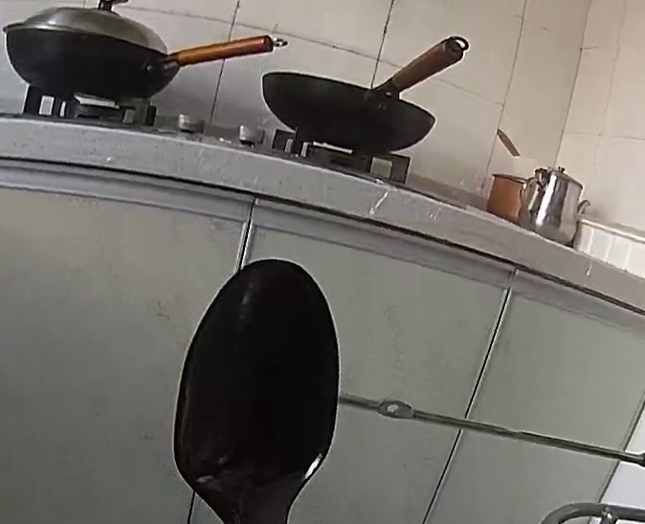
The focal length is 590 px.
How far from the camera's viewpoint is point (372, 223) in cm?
80.4

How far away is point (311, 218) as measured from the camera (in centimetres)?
78.5

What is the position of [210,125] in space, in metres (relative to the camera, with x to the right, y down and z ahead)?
(-0.238, -0.311, 1.276)

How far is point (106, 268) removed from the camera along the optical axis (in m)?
0.740

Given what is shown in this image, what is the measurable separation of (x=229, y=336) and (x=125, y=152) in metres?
0.643

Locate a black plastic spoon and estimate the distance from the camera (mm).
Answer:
(256, 397), 125 mm

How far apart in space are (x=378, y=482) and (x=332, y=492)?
0.077 metres

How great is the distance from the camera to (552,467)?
0.960 meters

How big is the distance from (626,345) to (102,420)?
2.855 ft

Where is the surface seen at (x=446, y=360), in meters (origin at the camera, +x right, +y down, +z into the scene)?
(0.187, 0.143, 0.868)

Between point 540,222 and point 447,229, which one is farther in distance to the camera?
point 540,222

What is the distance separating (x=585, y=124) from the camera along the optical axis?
4.464 ft

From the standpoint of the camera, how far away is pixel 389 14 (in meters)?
1.315

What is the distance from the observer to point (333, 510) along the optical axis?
2.905 ft

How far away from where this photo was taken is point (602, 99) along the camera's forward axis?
131.1cm

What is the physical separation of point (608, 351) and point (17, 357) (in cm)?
93.5

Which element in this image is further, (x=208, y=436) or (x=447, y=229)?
(x=447, y=229)

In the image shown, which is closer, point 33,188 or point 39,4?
point 33,188
